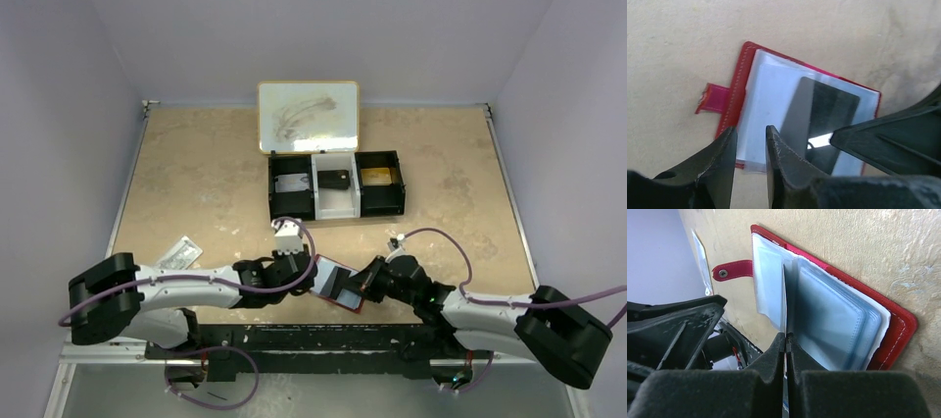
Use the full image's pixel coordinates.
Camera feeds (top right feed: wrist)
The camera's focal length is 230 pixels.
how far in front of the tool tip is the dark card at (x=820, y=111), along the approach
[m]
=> 0.05 meters or so.
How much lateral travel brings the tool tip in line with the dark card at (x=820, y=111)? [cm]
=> Should be 6 centimeters right.
